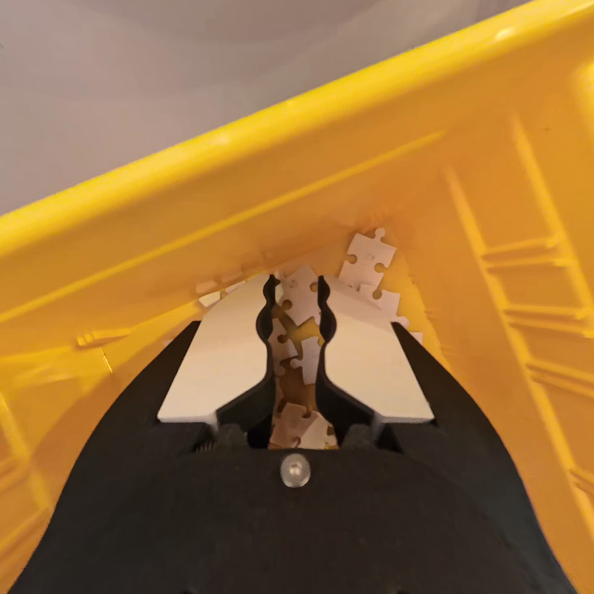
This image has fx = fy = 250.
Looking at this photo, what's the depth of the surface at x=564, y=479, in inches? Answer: 4.2 inches.
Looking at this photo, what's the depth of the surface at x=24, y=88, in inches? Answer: 5.7 inches.
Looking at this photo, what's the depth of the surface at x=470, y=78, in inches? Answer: 2.1 inches.
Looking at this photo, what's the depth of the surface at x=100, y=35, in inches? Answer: 5.7 inches.
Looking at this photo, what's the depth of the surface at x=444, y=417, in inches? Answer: 2.4 inches.
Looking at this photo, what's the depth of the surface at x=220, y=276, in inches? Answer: 4.7 inches.
